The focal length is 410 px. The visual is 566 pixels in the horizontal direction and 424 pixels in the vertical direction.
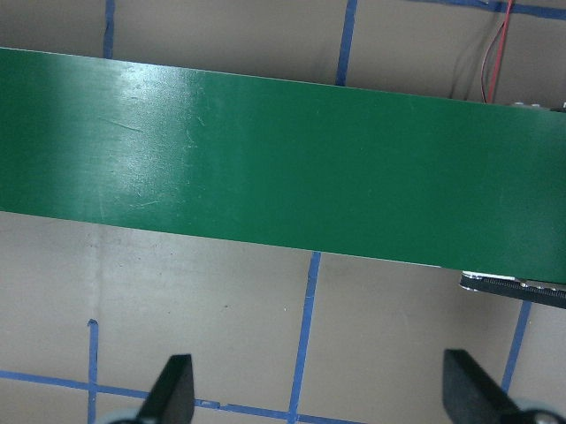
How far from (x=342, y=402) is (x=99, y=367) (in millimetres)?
294

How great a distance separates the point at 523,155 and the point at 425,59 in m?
0.134

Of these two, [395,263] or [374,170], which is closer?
[374,170]

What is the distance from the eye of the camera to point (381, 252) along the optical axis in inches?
14.73

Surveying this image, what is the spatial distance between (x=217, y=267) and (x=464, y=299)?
0.911 feet

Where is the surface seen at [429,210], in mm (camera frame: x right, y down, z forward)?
(128, -1, 366)

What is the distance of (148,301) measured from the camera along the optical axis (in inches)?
18.69

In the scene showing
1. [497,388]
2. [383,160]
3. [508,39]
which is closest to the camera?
[497,388]

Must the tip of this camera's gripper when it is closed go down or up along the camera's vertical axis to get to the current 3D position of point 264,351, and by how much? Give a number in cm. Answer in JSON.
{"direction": "down", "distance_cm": 10.5}

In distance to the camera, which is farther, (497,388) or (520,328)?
(520,328)

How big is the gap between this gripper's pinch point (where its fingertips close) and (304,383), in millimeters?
356

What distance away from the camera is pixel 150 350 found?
0.487 meters

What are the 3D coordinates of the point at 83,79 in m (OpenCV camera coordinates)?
(-0.178, -0.118, 0.362)

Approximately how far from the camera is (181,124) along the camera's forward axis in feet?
1.197

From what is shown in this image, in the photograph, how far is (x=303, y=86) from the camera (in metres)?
0.352

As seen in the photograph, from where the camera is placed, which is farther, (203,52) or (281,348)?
(281,348)

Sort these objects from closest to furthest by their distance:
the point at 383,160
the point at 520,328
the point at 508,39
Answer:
the point at 383,160, the point at 508,39, the point at 520,328

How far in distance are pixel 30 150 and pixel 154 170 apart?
11.5 cm

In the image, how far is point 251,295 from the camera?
467 millimetres

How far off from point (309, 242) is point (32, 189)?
10.28 inches

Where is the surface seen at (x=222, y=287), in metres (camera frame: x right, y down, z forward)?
(-0.071, 0.086, 0.467)

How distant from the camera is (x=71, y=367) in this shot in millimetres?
496

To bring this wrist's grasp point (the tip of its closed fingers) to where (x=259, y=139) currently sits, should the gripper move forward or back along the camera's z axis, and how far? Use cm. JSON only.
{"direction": "forward", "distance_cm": 20.3}

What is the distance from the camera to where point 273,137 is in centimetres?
36.2

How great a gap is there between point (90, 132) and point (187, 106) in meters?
0.092

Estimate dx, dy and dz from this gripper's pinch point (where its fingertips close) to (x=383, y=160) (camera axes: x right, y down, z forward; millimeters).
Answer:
(74, -103, 199)

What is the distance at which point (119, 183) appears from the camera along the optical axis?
37.5 centimetres
